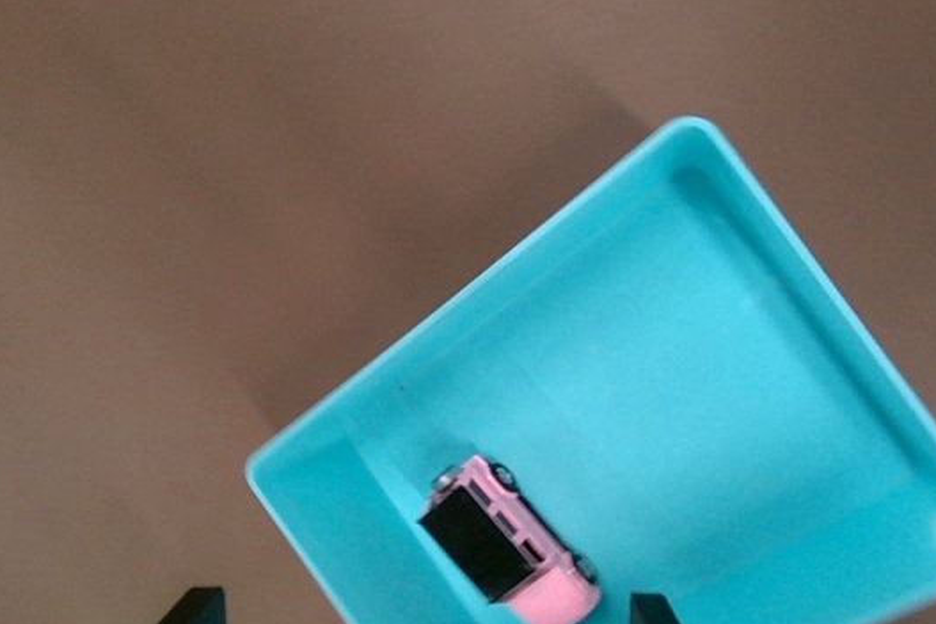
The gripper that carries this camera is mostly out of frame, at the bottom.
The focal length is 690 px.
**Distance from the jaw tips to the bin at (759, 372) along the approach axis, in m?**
0.238 m

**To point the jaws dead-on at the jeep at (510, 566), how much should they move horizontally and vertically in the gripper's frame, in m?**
right: 0.032 m and down: 0.094 m

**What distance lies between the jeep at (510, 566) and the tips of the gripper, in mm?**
258 mm

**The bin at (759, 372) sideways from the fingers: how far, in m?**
right: 0.176 m

